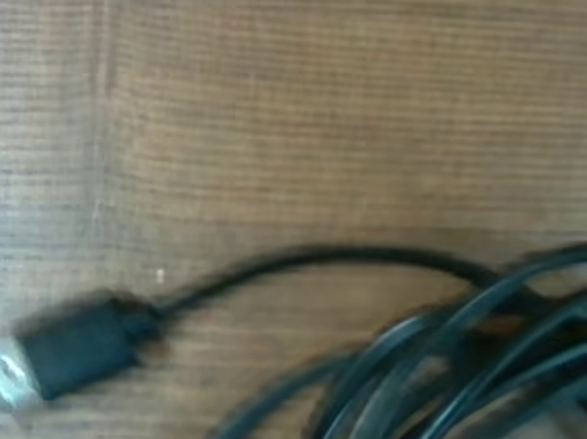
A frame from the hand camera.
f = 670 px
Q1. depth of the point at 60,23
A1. Approximately 133 mm

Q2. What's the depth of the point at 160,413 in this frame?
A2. Approximately 126 mm

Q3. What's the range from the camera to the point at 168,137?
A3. Approximately 132 mm

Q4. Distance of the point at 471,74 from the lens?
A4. Approximately 138 mm

